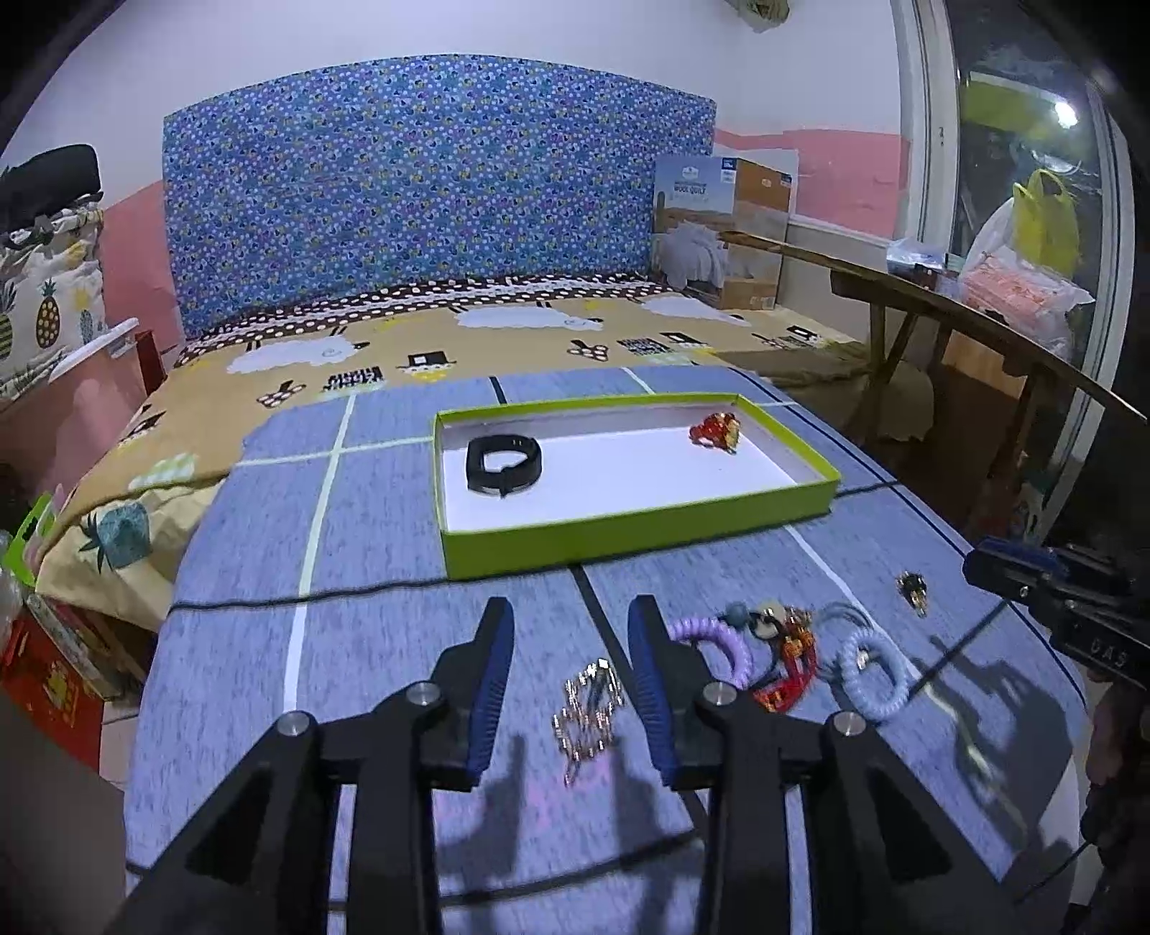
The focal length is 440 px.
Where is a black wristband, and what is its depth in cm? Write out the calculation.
Location: (512, 478)
Opposite edges: (466, 466), (541, 466)
Span in the image = 541 − 466 = 75 px
Physical span ≈ 5.2 cm
Depth = focal length × physical span ÷ span in the image = 440 × 5.2 ÷ 75 = 30.5 cm
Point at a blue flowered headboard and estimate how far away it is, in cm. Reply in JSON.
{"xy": [341, 180], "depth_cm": 94.7}
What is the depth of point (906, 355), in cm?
98.4
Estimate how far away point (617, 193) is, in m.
1.30
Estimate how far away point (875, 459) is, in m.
0.96
